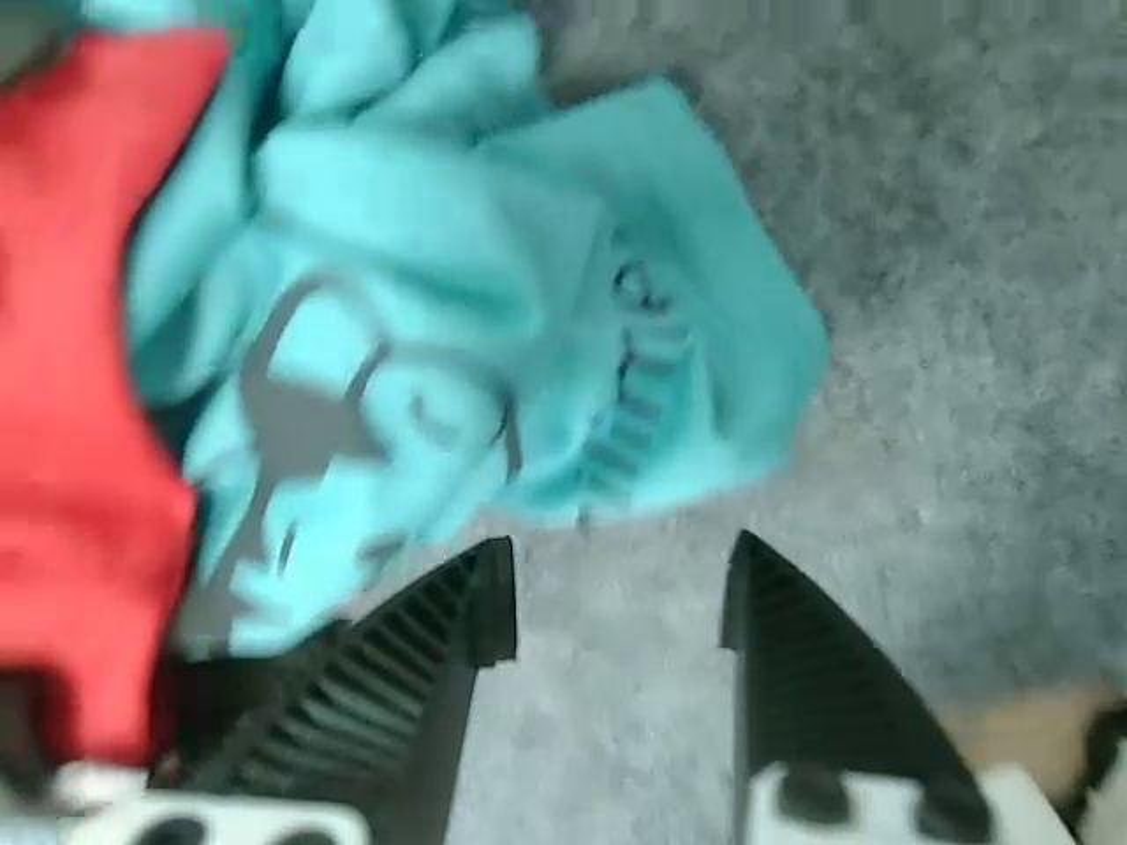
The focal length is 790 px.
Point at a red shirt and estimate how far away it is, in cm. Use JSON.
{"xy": [88, 352], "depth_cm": 12.3}
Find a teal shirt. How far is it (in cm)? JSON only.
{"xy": [478, 337], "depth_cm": 12.7}
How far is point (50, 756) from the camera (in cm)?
15.1
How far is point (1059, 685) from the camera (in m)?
0.19
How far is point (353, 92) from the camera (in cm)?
12.7
